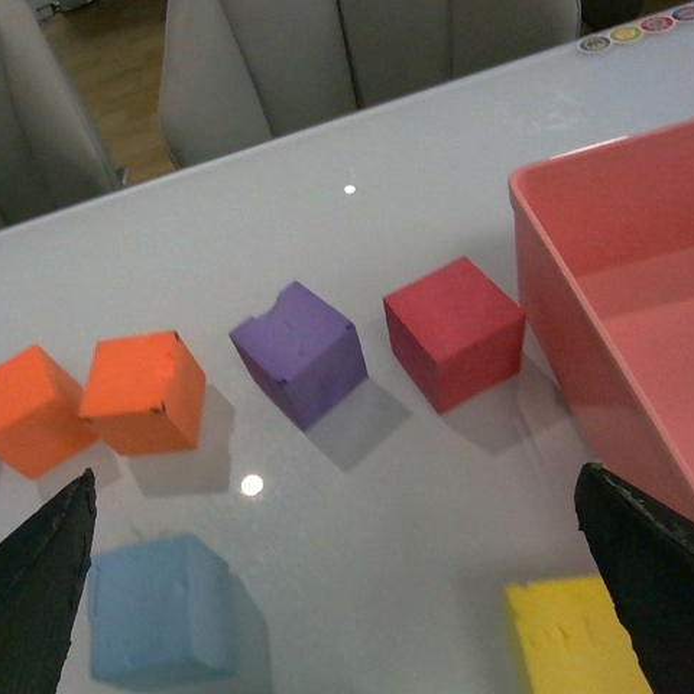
**Asked to hand over the right-hand one of the two as seen in the picture, which would you give, the pink cube at (454, 324) or the orange cube at (145, 386)?**
the pink cube

**Suppose the orange cube at (145, 386) gets towed away from the pink cube at (454, 324). Which side of the orange cube at (145, 386) is at the back, left or right?**
right

